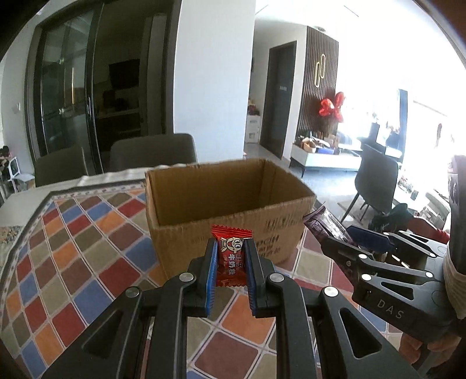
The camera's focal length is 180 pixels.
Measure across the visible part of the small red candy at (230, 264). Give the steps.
True size ≈ 4.1 cm
Endpoints: (230, 287), (231, 227)
Size in pixels = √((231 - 230)² + (287 - 227)²) = 60 px
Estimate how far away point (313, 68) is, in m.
1.847
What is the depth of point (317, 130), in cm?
241.9
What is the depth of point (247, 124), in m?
3.402
